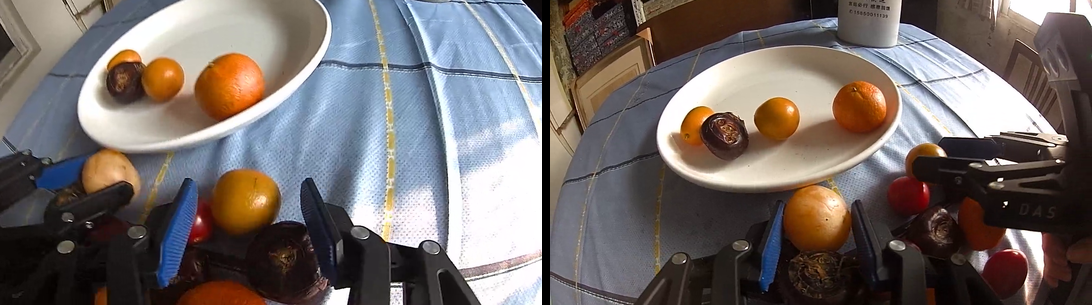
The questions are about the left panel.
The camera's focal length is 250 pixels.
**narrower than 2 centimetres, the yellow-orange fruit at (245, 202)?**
no

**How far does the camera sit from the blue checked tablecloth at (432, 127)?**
The depth is 14.0 centimetres.

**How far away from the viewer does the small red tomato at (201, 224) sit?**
Roughly 12.4 centimetres.

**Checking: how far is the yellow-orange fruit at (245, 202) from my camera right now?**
Approximately 11.5 centimetres.

